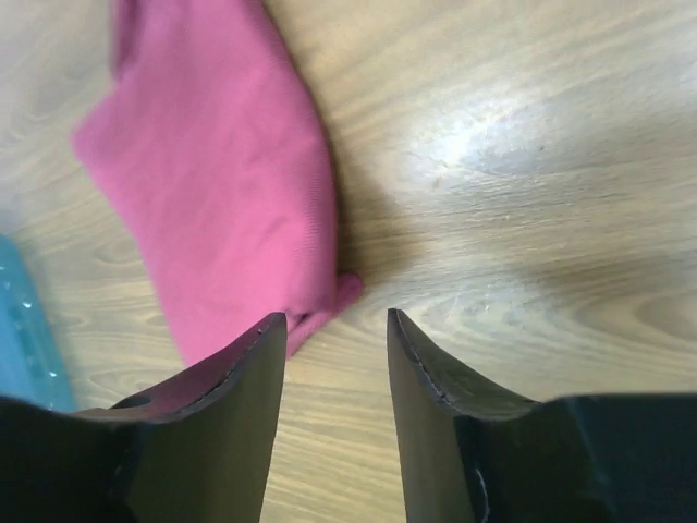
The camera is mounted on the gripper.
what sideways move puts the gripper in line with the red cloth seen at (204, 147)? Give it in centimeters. My estimate is 8.3 centimeters left.
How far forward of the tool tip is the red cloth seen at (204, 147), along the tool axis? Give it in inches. 5.5 inches in the pointing direction.
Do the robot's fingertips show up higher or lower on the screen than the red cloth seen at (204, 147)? In the camera image, the robot's fingertips appear lower than the red cloth seen at (204, 147).
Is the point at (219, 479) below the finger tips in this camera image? Yes.
